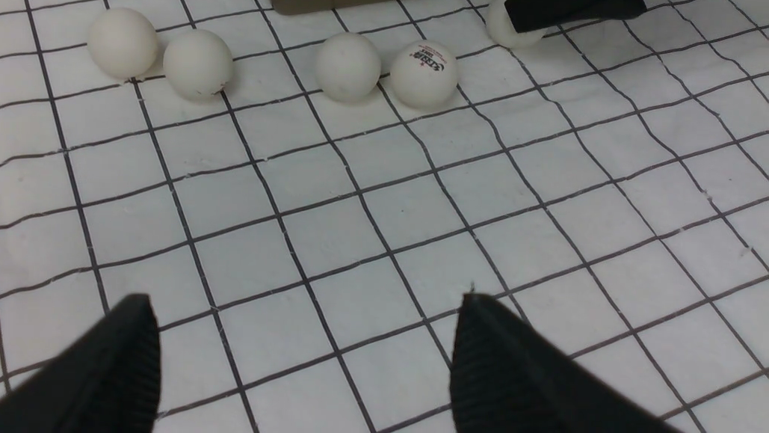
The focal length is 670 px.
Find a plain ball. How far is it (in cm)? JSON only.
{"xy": [348, 57], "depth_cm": 39.4}
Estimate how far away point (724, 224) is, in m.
0.391
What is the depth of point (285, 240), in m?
0.357
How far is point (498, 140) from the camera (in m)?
0.412
